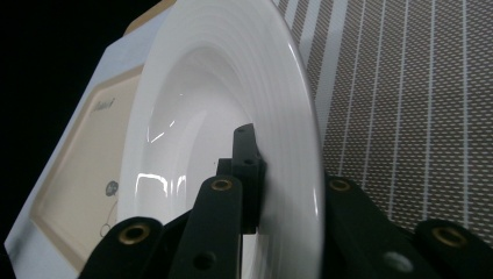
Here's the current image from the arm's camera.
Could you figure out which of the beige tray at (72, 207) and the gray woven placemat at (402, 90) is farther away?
beige tray
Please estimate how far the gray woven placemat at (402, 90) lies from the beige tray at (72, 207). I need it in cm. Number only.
41.6
